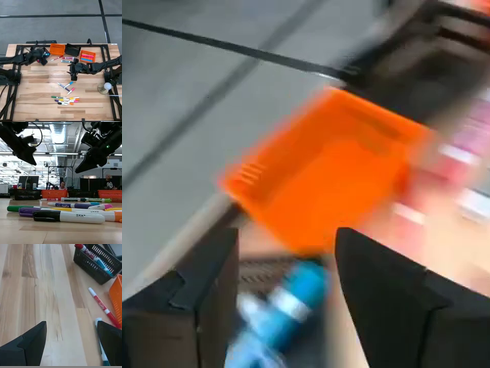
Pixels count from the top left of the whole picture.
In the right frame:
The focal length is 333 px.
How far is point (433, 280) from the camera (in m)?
0.070
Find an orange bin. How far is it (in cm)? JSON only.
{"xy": [329, 179], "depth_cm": 33.9}
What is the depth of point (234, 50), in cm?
231.8
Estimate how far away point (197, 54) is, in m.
2.445
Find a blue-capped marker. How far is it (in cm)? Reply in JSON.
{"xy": [282, 306], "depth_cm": 24.0}
